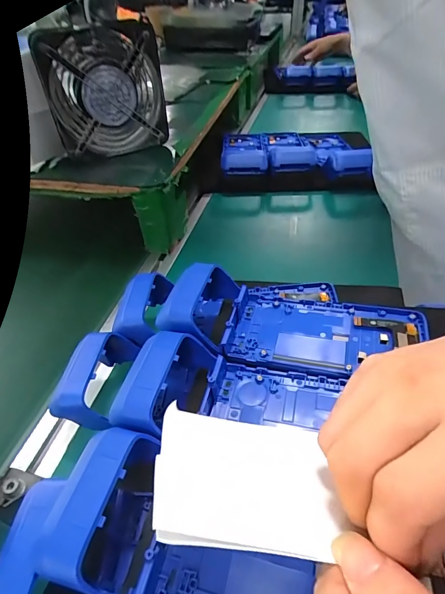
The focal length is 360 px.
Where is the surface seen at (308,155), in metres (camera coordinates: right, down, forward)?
(0.147, -0.242, 0.614)

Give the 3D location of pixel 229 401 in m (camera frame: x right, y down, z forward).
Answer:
(0.006, 0.082, 0.282)

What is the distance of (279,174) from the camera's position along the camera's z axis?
2.227 feet

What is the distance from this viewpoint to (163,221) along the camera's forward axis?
48.6 centimetres

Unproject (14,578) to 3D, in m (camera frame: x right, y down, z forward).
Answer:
(-0.117, 0.159, 0.202)

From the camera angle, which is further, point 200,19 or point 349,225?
point 200,19

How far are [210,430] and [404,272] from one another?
1.622ft

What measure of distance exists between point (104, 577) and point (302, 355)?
0.667 ft

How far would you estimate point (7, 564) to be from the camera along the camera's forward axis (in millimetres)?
212

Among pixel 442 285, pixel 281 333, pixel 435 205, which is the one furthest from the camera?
pixel 442 285

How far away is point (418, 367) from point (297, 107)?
985mm

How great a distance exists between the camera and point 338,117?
0.991m

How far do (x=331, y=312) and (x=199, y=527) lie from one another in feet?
0.788

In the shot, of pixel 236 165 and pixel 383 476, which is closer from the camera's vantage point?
pixel 383 476

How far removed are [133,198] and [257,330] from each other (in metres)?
0.251

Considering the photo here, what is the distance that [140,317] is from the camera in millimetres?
340

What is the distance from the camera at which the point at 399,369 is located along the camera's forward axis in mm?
156

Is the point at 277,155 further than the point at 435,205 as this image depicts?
Yes

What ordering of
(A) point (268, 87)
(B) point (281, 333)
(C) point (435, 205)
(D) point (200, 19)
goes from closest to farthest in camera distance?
(B) point (281, 333)
(C) point (435, 205)
(D) point (200, 19)
(A) point (268, 87)

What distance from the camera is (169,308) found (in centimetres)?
31.0

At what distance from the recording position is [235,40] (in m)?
1.036

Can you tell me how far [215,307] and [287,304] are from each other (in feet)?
0.278

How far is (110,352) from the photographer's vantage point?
0.354 meters
